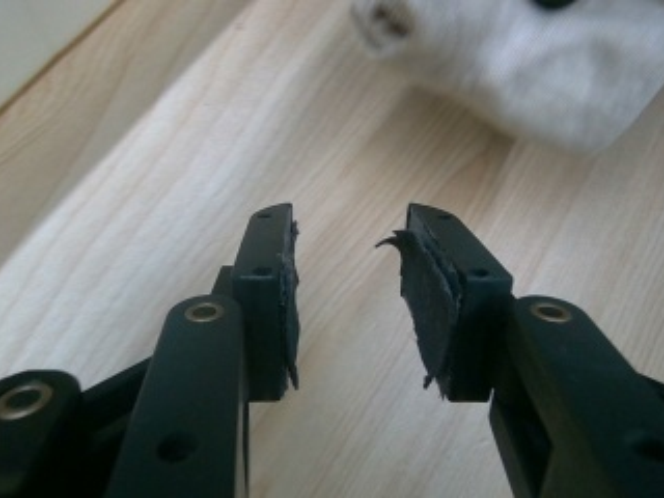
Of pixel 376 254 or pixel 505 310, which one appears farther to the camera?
pixel 376 254

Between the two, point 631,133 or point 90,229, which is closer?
point 90,229

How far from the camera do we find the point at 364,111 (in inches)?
7.08

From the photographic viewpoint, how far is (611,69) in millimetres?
134

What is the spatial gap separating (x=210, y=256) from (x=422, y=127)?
97mm

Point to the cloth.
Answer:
[550,63]

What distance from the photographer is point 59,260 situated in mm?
146

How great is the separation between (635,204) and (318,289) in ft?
0.433

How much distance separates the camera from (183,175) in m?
0.162

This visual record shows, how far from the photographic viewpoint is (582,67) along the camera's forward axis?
0.134 m

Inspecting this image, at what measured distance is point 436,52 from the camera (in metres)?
0.131

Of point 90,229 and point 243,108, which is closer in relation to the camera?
point 90,229

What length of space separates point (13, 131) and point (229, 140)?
0.254 ft

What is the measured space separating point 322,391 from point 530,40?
12.2 centimetres

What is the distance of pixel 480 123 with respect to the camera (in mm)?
185

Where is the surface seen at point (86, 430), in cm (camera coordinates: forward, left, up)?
(6.2, 3.5, -2.6)

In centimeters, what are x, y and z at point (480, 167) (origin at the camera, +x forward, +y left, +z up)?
(17.8, -5.8, 3.2)

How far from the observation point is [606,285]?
0.553 feet
